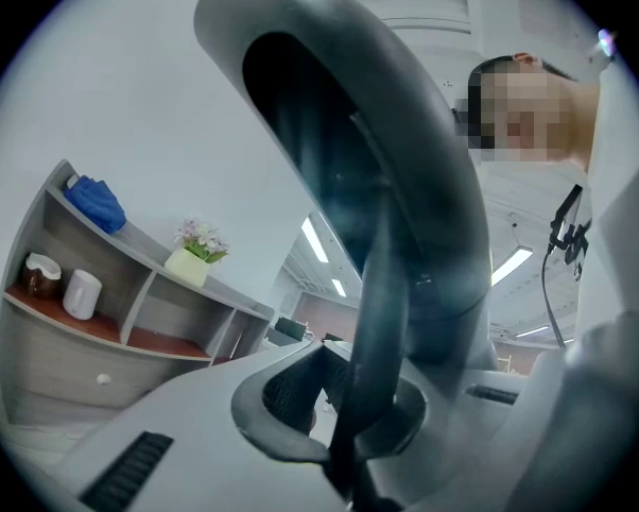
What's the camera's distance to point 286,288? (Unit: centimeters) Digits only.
509.9
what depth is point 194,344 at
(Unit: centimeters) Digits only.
46.5
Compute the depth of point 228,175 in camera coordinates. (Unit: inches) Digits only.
21.5
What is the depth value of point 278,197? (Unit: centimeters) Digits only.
85.3
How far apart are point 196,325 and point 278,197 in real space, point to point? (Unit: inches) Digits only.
28.8
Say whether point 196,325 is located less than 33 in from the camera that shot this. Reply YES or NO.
YES
